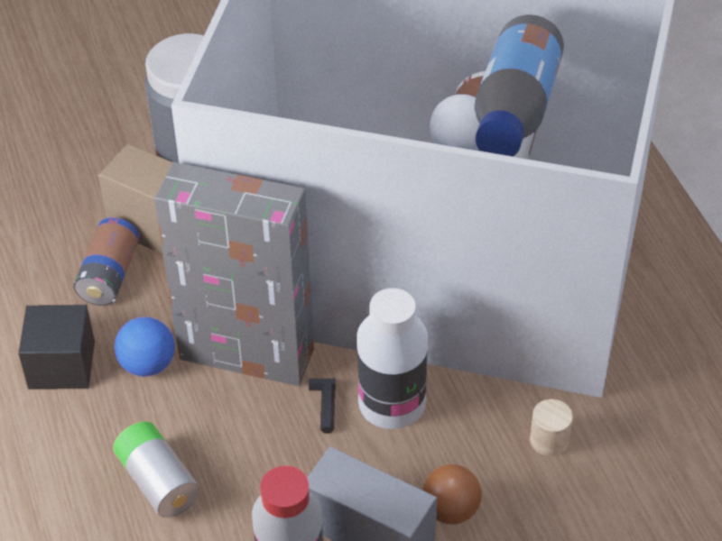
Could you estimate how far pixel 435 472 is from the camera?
109.3 centimetres

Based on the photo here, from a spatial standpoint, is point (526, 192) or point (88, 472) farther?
point (88, 472)

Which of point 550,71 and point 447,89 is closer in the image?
point 550,71

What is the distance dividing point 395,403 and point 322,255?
11.4 centimetres

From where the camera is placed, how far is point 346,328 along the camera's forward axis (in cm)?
118.9

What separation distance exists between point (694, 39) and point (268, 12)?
1.294 meters

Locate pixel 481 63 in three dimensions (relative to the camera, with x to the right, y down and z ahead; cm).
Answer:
(9.0, -15.5, 122.9)

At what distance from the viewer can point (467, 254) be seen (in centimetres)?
109.6

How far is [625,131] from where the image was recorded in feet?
4.081

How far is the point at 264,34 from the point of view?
48.73 inches

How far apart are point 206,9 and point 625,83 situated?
1.393 feet

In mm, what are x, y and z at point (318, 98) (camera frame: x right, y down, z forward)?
(-34, -136, 1300)

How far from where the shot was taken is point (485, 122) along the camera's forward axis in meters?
1.052

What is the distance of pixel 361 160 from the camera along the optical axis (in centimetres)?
105.3

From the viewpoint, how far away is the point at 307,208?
1.101m

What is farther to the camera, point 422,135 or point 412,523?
point 422,135

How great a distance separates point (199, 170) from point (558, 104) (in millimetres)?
304
